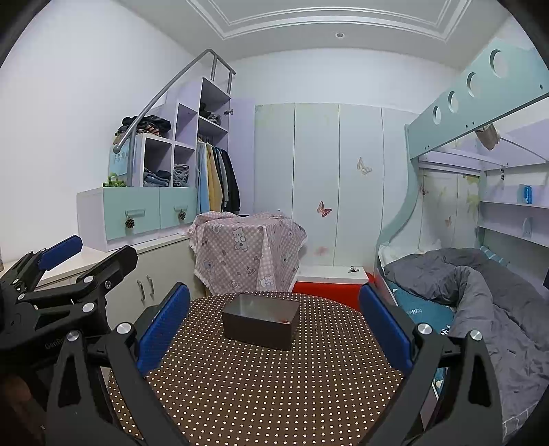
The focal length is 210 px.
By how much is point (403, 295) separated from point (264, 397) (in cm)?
115.6

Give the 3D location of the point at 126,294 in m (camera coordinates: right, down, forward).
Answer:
(-0.640, 0.305, 0.727)

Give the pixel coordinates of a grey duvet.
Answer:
(480, 292)

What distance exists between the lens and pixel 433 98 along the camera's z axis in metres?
1.342

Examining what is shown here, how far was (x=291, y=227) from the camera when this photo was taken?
1563mm

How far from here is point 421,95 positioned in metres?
1.376

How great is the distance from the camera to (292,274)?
1.545m

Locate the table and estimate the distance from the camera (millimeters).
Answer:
(275, 395), 244 millimeters

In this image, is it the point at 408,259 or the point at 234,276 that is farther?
the point at 408,259

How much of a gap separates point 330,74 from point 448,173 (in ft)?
4.675

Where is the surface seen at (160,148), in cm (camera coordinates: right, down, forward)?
(-70.6, -47.6, 114.3)

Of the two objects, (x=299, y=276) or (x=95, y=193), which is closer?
(x=95, y=193)

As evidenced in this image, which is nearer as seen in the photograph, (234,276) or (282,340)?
(282,340)

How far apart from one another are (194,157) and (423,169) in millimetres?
1872

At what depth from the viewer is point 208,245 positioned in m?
1.255

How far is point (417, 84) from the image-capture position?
1.366 meters

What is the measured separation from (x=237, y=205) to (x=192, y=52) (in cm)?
169.3

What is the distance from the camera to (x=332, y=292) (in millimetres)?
1460

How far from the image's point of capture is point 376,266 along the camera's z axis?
63.89 inches
